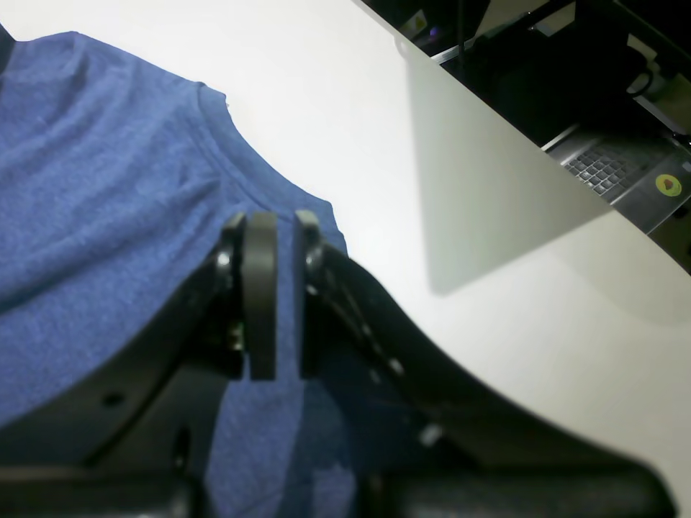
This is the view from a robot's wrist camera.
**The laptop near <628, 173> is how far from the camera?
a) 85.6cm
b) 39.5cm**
a)

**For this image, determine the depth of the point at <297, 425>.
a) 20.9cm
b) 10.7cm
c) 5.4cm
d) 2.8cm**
a)

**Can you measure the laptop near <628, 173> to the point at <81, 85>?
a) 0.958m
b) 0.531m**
a)

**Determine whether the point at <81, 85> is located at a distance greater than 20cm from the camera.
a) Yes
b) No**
a)

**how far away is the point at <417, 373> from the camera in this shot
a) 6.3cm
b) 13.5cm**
a)

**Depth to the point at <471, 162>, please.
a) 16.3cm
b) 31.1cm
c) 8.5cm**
b)

